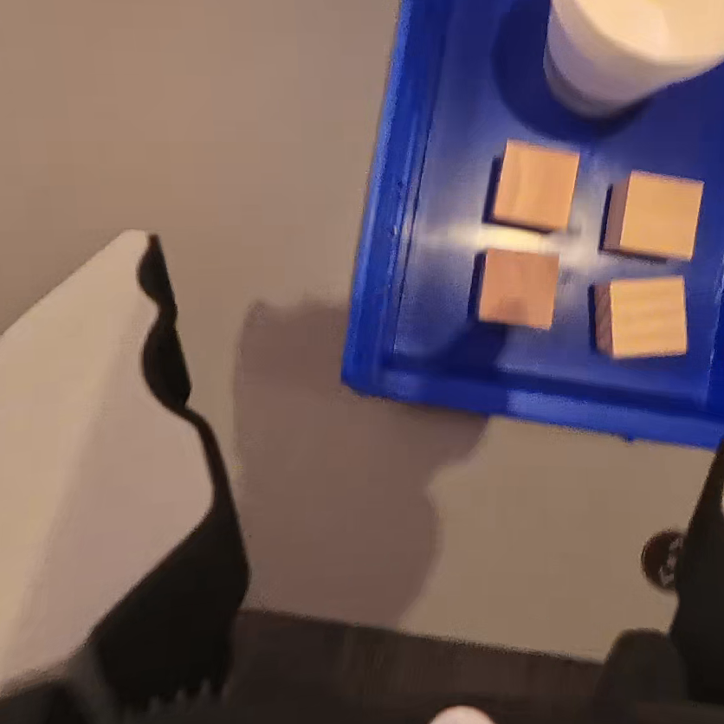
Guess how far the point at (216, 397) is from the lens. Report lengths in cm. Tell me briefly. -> The camera is separated from the point at (216, 397) by 41.6 centimetres.
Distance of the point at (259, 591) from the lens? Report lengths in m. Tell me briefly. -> From the viewpoint of this photo, the point at (259, 591) is 0.427 metres away.
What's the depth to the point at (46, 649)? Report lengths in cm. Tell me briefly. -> The estimated depth of the point at (46, 649) from the camera is 6.7 centimetres.
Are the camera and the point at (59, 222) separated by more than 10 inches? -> yes
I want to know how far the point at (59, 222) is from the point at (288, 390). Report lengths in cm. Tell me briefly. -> As the crow flies, the point at (59, 222) to the point at (288, 390) is 15.9 centimetres.
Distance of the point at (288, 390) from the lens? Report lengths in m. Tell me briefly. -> The camera is separated from the point at (288, 390) by 0.411 metres.
